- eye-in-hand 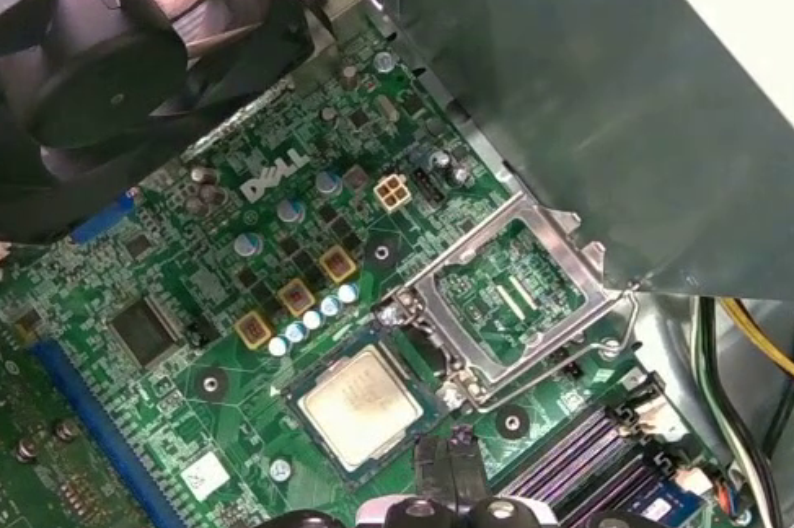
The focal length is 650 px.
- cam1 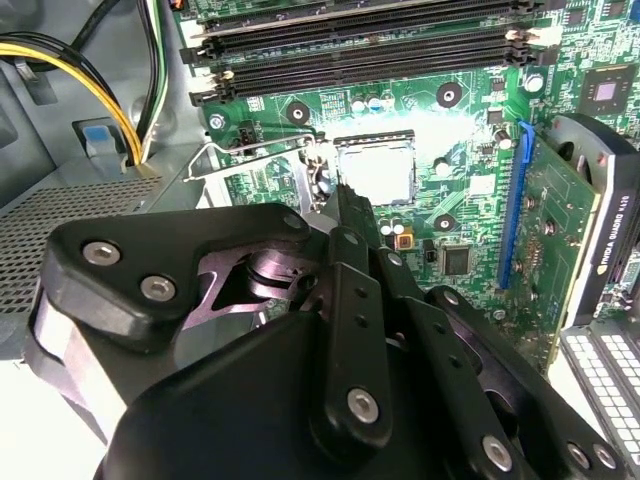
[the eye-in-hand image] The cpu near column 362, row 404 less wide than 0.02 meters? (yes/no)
No.

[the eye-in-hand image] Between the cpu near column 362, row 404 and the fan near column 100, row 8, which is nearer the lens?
fan

